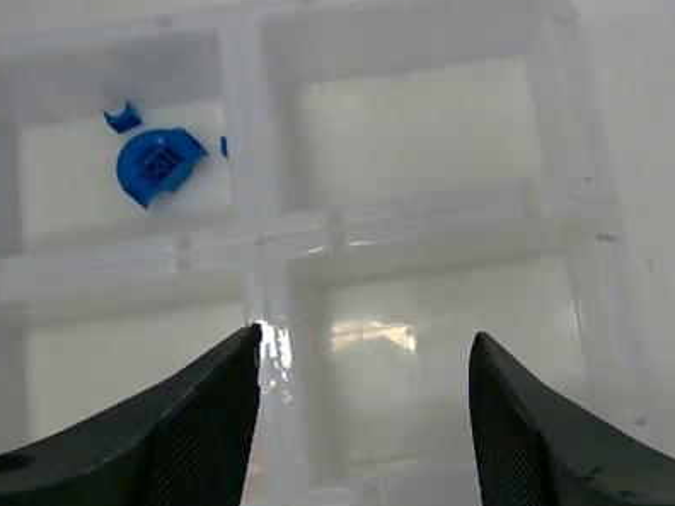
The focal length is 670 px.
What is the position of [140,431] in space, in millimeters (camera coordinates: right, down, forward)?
(-26, 24, 90)

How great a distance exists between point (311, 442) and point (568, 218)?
15.5 centimetres

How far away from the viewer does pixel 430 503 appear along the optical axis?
278 mm

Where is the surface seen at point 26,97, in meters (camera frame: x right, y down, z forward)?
(-0.171, -0.085, 0.380)

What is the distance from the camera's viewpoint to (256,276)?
0.303 meters

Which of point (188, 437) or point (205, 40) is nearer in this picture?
point (188, 437)

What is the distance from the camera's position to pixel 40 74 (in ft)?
1.170

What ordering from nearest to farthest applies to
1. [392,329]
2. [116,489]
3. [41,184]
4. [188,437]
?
[116,489] → [188,437] → [392,329] → [41,184]

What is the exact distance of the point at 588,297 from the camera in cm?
34.4

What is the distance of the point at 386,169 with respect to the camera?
1.271 feet

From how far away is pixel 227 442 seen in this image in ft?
0.408

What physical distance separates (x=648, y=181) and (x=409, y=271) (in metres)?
0.148

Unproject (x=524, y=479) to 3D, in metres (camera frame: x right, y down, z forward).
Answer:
(0.025, 0.031, 0.088)

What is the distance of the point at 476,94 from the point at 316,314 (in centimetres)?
15.9

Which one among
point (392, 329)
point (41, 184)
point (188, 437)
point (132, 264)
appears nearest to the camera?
point (188, 437)

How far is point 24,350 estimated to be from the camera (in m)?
0.386

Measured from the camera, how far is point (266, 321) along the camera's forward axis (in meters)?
0.299

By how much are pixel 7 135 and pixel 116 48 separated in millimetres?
110

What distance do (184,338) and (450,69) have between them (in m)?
0.220

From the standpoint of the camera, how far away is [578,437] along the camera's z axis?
8.5 cm

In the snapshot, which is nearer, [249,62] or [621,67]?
[249,62]

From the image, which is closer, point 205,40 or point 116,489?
point 116,489

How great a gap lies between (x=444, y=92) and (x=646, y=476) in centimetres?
34.5
